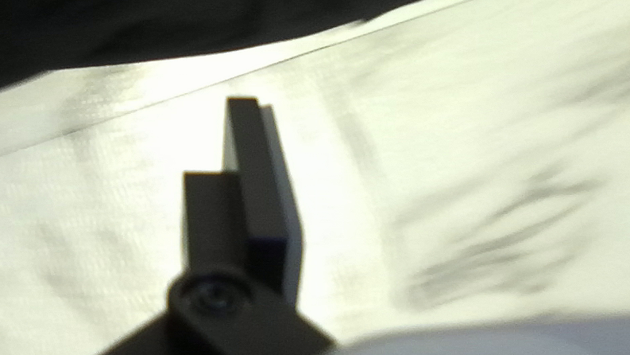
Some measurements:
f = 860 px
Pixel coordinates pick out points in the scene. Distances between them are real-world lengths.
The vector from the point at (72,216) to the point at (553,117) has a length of 22.8 cm.
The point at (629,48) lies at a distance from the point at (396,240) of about 12.5 cm.
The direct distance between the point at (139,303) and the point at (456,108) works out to 18.7 cm.
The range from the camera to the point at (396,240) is 40.8 cm.
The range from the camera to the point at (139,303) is 44.1 cm.
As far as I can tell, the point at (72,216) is 42.5 cm from the camera.
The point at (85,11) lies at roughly 36.4 cm from the camera.
